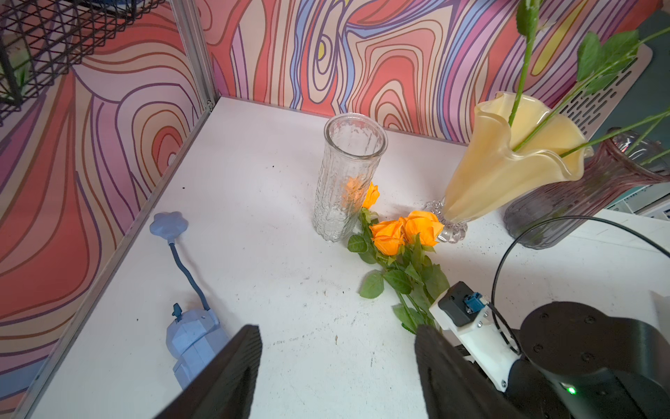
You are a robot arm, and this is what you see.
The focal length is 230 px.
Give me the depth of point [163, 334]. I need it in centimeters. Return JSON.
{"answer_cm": 30.6}
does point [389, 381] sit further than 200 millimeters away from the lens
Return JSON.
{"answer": true}
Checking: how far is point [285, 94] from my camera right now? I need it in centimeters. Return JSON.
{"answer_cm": 59.8}
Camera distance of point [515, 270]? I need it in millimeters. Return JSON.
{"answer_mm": 442}
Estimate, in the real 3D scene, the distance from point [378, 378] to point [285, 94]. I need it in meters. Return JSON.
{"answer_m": 0.592}
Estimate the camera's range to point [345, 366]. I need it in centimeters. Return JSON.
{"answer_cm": 31.8}
